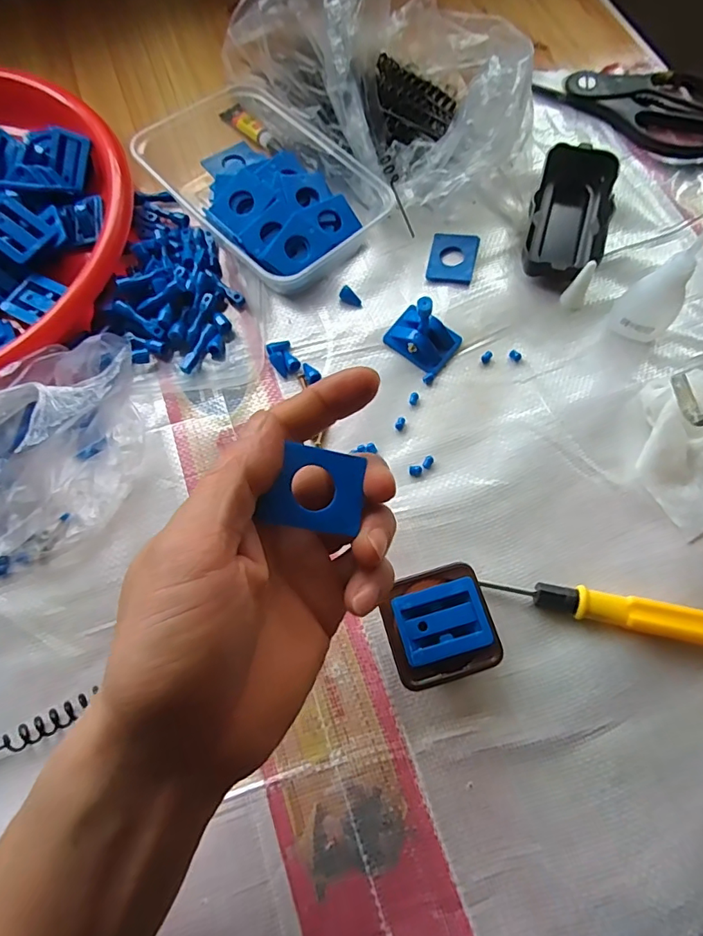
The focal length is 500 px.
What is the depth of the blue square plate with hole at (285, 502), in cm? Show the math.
Edge pixels: (258, 499), (362, 517)
Real size ≈ 4.0 cm
Size in pixels = √((362 − 258)² + (517 − 499)²) = 106 px
Depth = focal length × real size / size in pixels = 500 × 4.0 / 106 = 18.9 cm
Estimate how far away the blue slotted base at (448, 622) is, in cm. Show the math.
Edge pixels: (400, 636), (485, 610)
Real size ≈ 4.6 cm
Size in pixels = √((485 − 400)² + (636 − 610)²) = 89 px
Depth = focal length × real size / size in pixels = 500 × 4.6 / 89 = 25.8 cm
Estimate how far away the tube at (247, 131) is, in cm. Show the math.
Edge pixels: (226, 109), (278, 151)
Real size ≈ 5.4 cm
Size in pixels = √((278 − 226)² + (151 − 109)²) = 67 px
Depth = focal length × real size / size in pixels = 500 × 5.4 / 67 = 40.3 cm
